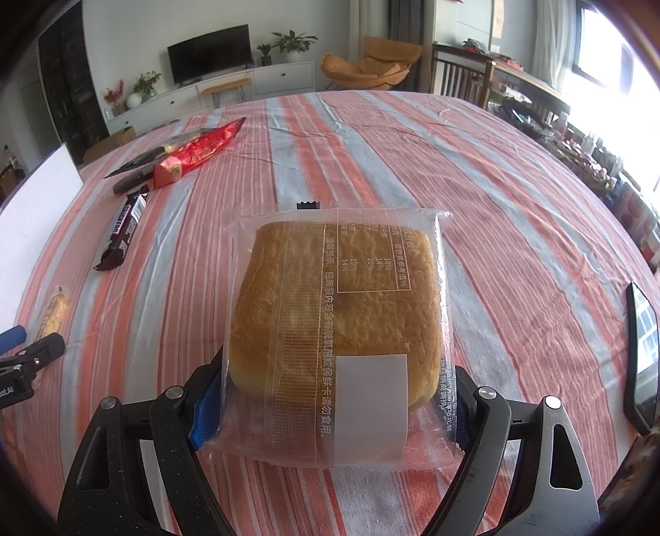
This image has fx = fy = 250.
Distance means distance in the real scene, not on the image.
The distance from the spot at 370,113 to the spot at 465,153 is 167 mm.
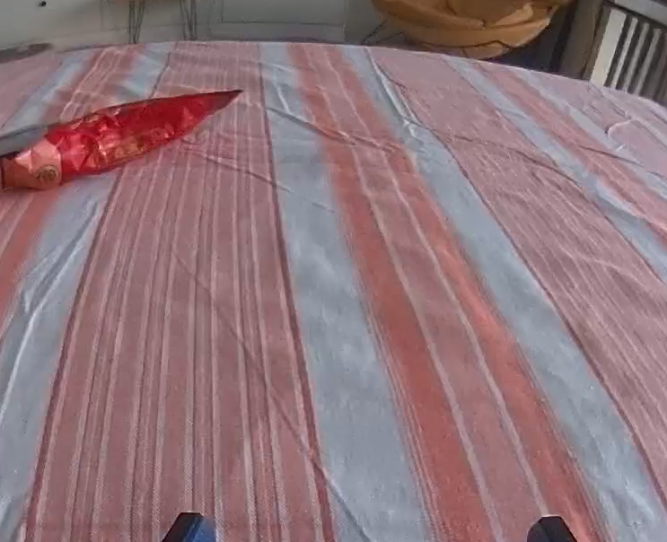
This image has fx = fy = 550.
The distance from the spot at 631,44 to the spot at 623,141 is 1921 mm.
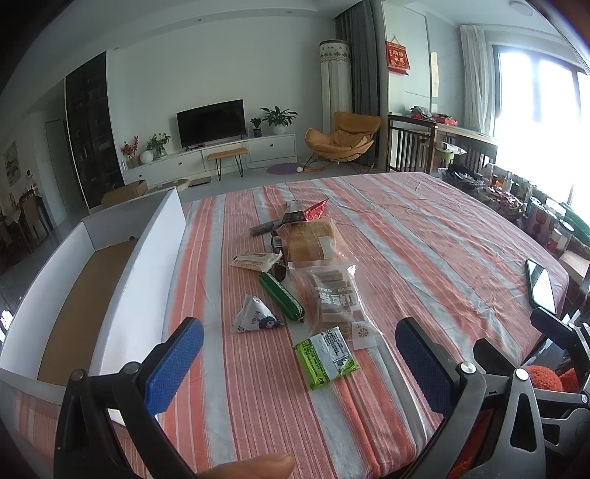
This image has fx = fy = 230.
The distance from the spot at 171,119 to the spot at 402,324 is 3245 mm.
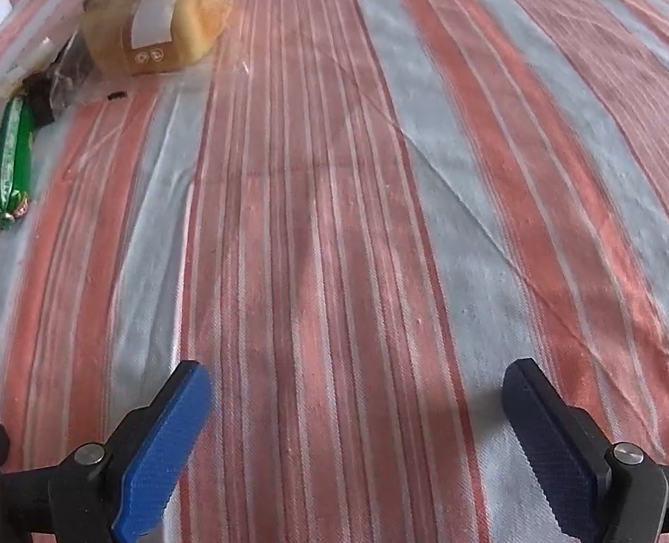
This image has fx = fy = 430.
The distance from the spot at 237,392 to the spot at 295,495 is 34 mm.
